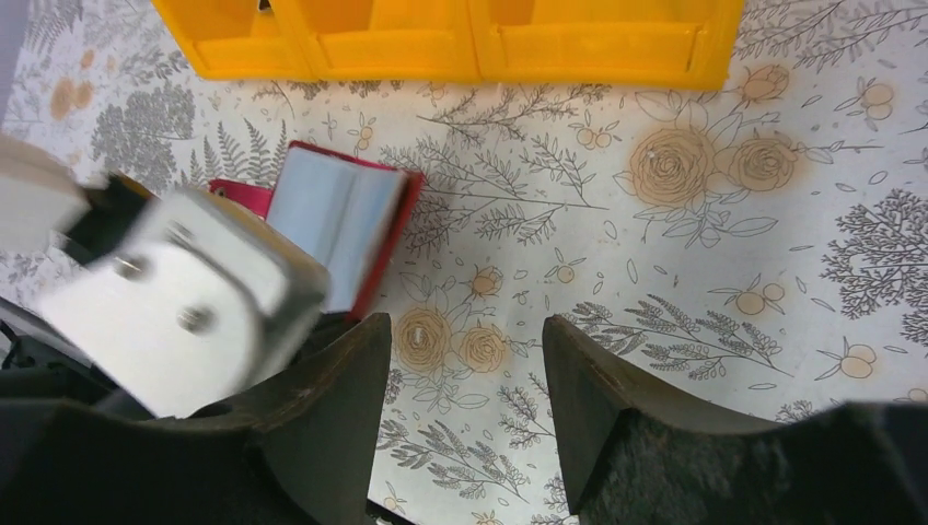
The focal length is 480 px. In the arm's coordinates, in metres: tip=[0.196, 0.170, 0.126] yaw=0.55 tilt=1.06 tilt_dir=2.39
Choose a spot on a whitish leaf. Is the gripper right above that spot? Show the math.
Whitish leaf: pixel (752, 226)
Going straight down, the gripper lands at: (564, 325)
Error right in the image ≈ 0.093 m
Error up in the image ≈ 0.046 m
Image right, in the arm's axes = (cos(yaw), sin(yaw)) = (cos(0.55), sin(0.55)) = (0.853, 0.523)
Image up, in the arm's axes = (-sin(yaw), cos(yaw)) = (-0.523, 0.853)
Move = error right * image right + error up * image up = 0.093 * (0.853, 0.523) + 0.046 * (-0.523, 0.853) = (0.055, 0.088) m
Goal = tip + move = (0.196, 0.170) + (0.055, 0.088) = (0.251, 0.258) m
Distance to move = sqrt(0.055^2 + 0.088^2) = 0.104 m
Lined up (within 0.02 m)? 0.104 >= 0.02, so no
